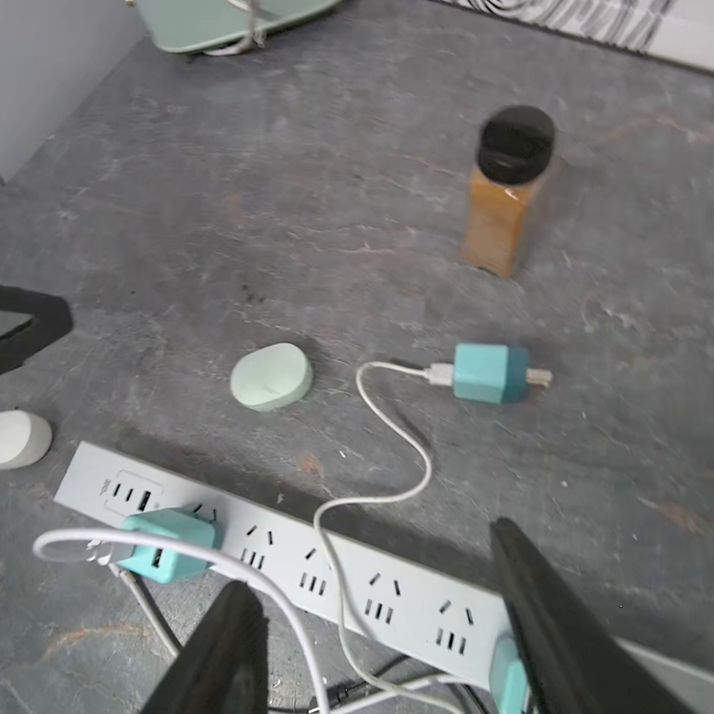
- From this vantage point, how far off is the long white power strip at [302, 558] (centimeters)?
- 26.5 cm
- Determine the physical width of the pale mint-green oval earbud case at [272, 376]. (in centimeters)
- 6.4 cm
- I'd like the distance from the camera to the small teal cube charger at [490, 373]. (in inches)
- 11.4 in
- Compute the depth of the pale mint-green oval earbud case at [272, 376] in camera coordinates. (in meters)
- 0.329 m
